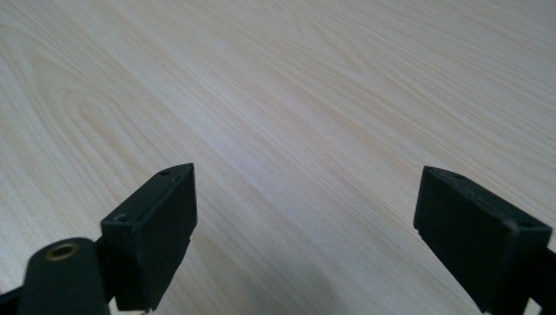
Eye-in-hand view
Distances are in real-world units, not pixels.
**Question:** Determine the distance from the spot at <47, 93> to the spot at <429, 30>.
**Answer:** 0.317 meters.

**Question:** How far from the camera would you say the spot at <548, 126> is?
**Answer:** 0.223 meters.

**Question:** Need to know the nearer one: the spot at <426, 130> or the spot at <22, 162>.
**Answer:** The spot at <22, 162>.

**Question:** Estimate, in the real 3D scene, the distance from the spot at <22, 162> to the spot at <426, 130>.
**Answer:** 0.242 meters.

